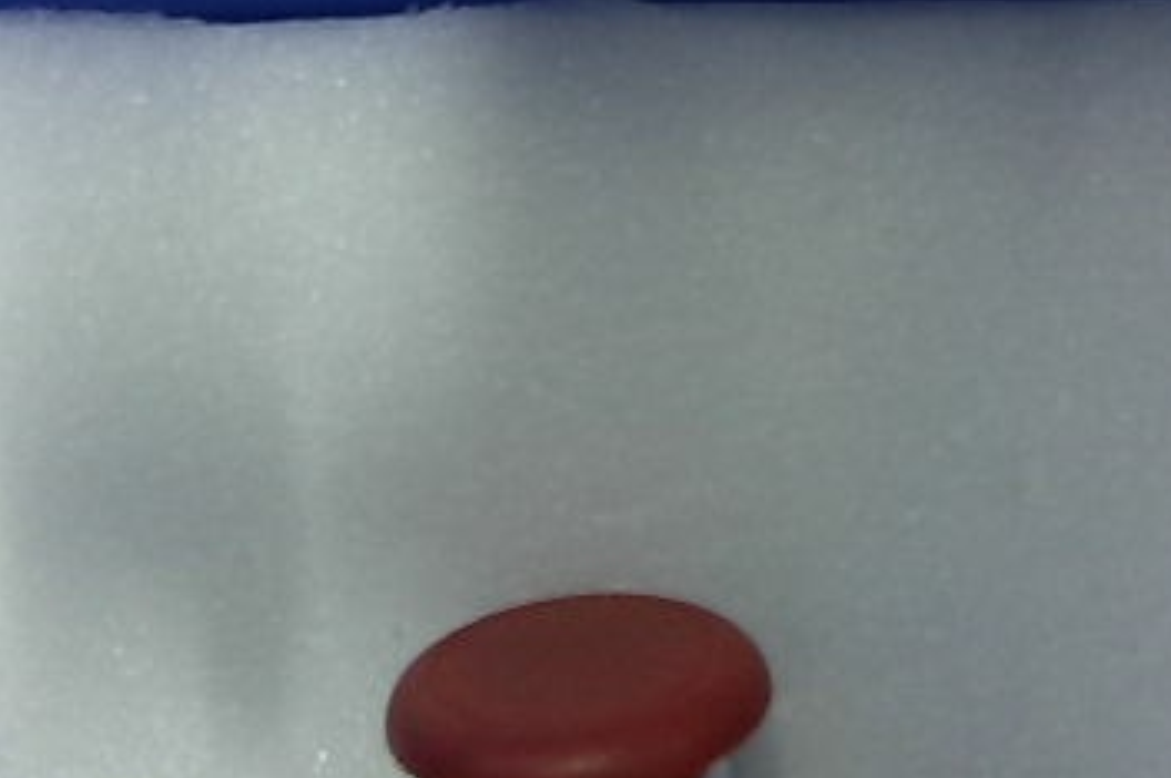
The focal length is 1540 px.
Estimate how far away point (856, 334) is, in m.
0.169
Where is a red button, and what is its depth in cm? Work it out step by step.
Position in the image: (567, 709)
Edge pixels: (391, 735), (771, 690)
Apparent span = √((771 - 391)² + (735 - 690)²) = 383 px
Real span ≈ 3.7 cm
Depth = focal length × real span / apparent span = 1540 × 3.7 / 383 = 14.9 cm
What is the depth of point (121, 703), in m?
0.176
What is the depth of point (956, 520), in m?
0.172
